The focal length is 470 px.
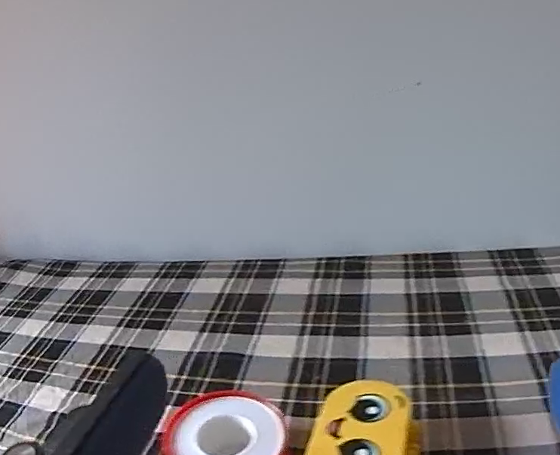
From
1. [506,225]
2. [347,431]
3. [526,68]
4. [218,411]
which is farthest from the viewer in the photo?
[506,225]

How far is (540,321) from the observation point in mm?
252

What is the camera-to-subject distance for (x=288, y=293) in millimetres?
331

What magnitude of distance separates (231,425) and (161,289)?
0.609ft

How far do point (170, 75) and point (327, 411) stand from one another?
27.9 cm

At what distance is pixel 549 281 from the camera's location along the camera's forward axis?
0.291m

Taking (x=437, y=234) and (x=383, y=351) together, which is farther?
(x=437, y=234)

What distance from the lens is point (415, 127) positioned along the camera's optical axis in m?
0.326

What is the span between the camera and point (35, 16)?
1.150 ft

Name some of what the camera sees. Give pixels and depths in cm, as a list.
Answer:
- plaid tablecloth [444, 312]: 28.2 cm
- red tape roll [226, 447]: 18.3 cm

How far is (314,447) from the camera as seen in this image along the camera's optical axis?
16.5 centimetres

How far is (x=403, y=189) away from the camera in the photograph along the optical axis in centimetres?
34.4

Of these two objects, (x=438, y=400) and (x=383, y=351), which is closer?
(x=438, y=400)

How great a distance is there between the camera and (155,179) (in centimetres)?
38.3

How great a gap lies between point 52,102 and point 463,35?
352 mm

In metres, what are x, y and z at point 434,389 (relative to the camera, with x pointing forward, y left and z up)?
(0.221, -0.078, -0.086)

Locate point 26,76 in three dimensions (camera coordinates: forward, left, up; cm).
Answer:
(37.4, 24.5, 13.8)

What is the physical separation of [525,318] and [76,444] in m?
0.270
